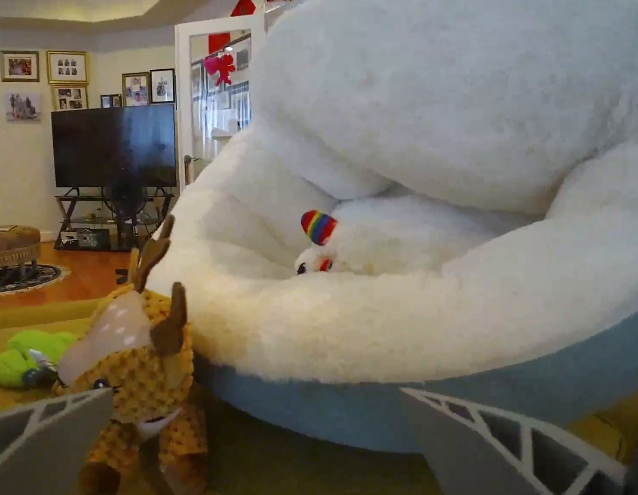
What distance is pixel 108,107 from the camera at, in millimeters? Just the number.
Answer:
4415
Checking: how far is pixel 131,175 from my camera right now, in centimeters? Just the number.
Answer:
412.5
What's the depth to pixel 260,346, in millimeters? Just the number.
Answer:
220
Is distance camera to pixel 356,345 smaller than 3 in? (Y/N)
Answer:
N
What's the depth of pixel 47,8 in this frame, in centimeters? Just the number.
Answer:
364.5
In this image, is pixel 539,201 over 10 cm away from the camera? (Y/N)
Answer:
Y
